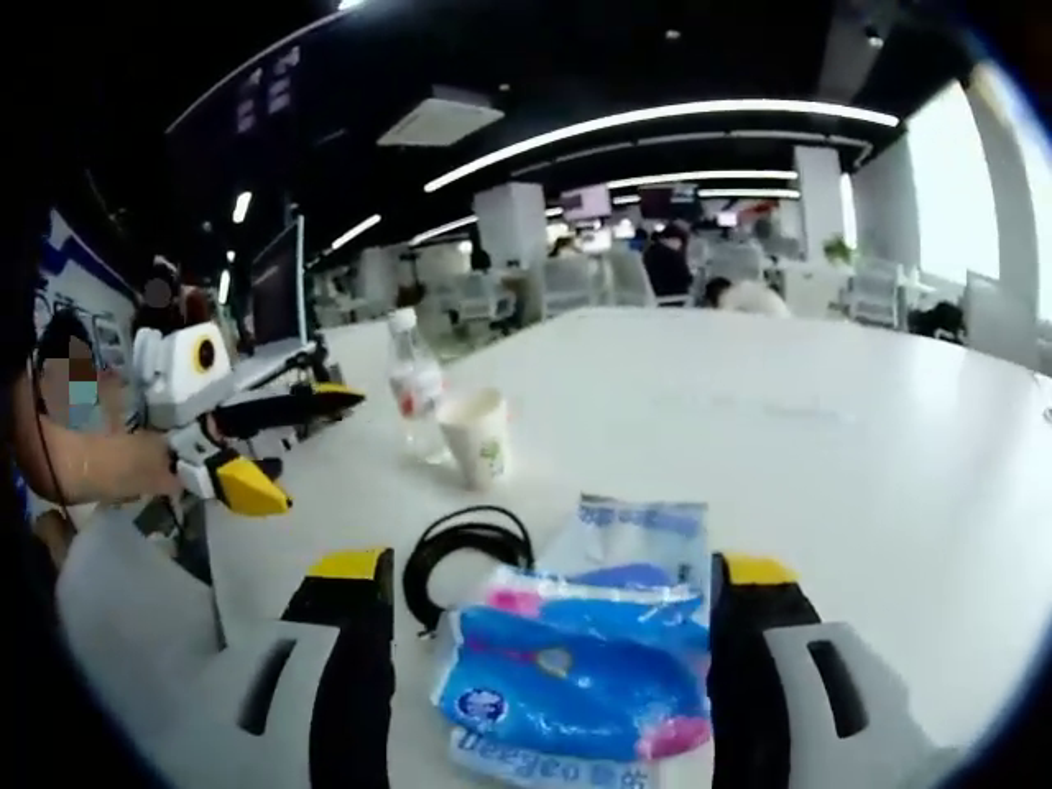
Would the white paper cup seen at (487,461) be narrow enough to fit between fingers spread 12 centimetres apart?
(A) No
(B) Yes
B
With respect to the white paper cup seen at (487,461), what is the relative position of the bottle seen at (418,382) along the camera's left/right, up/down and forward/back axes?
(A) 7.9 centimetres left / 7.5 centimetres up / 3.2 centimetres forward
(B) 7.9 centimetres left / 7.5 centimetres down / 3.2 centimetres forward
(C) 7.9 centimetres right / 7.5 centimetres down / 3.2 centimetres forward
(D) 7.9 centimetres right / 7.5 centimetres up / 3.2 centimetres forward
A
